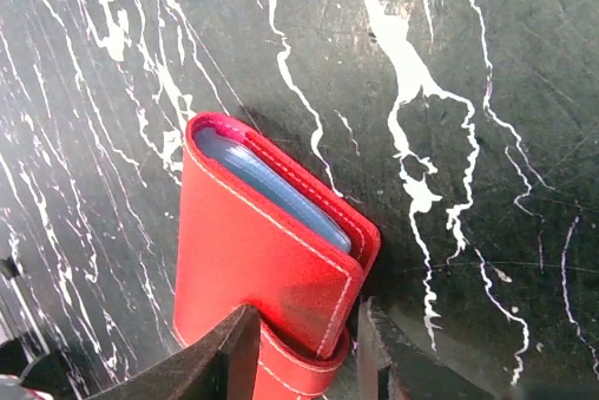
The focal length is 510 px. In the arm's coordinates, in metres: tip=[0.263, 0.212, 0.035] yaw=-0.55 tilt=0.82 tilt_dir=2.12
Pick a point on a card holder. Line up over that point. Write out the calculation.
Card holder: pixel (256, 260)
Spot straight below the gripper: (309, 312)
Gap right in the image ~ -0.019 m
Gap up in the image ~ 0.012 m
Image right, in the arm's axes = (cos(yaw), sin(yaw)) = (cos(-0.55), sin(-0.55)) = (0.853, -0.523)
Image up, in the arm's axes = (-sin(yaw), cos(yaw)) = (0.523, 0.853)
Move = gap right * image right + gap up * image up = -0.019 * (0.853, -0.523) + 0.012 * (0.523, 0.853) = (-0.010, 0.020) m
Target = tip + move = (0.263, 0.212) + (-0.010, 0.020) = (0.253, 0.232) m
Distance to move = sqrt((-0.010)**2 + 0.020**2) = 0.022 m
Lined up before the move (within 0.02 m)? 0.022 >= 0.02, so no
